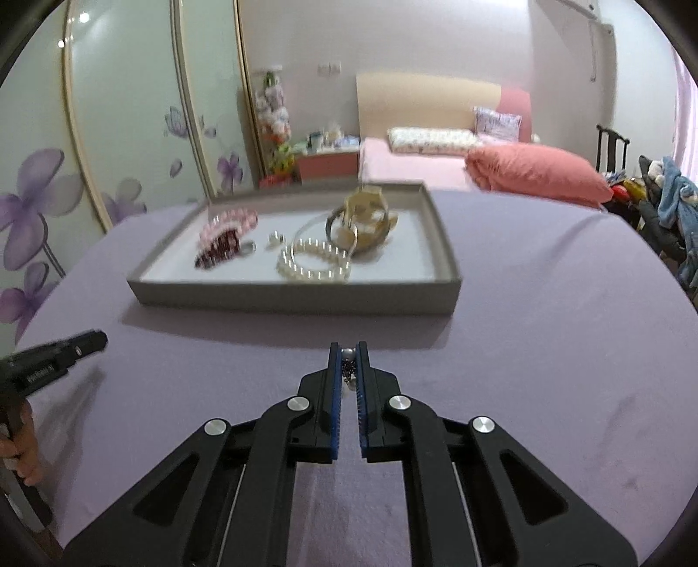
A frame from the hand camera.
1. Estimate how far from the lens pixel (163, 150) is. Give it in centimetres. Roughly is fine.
Roughly 100cm.
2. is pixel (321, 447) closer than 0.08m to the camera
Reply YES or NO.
YES
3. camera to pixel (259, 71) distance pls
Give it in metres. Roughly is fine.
Maybe 1.55m.
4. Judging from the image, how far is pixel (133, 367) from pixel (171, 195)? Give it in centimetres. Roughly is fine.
Around 130cm, point to point.
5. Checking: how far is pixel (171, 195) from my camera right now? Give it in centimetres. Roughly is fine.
The depth is 112cm.
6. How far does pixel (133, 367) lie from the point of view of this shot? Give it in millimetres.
Roughly 178mm from the viewpoint.
